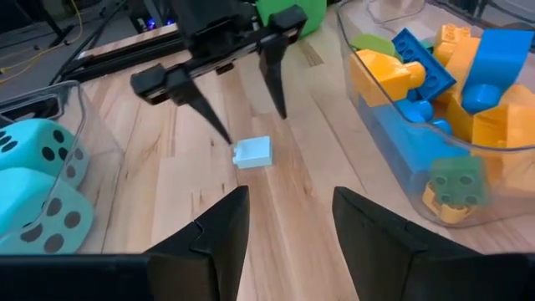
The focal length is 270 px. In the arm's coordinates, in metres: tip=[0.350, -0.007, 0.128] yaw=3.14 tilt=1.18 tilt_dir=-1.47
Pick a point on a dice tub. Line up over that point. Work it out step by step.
Dice tub: pixel (84, 109)
Where the gripper would land: below the image
Error right in the image ≈ -0.243 m
Error up in the image ≈ 0.201 m
Image right, in the arm's axes = (cos(yaw), sin(yaw)) = (cos(3.14), sin(3.14)) = (-1.000, 0.002)
Image up, in the arm's axes = (-sin(yaw), cos(yaw)) = (-0.002, -1.000)
Move = error right · image right + error up · image up = -0.243 · (-1.000, 0.002) + 0.201 · (-0.002, -1.000) = (0.243, -0.201) m
Target = tip + move = (0.350, -0.007) + (0.243, -0.201) = (0.593, -0.208) m
Distance to move = √(0.243² + (-0.201)²) = 0.315 m
Lined up to begin with (within 0.02 m)? 0.315 ≥ 0.02, so no
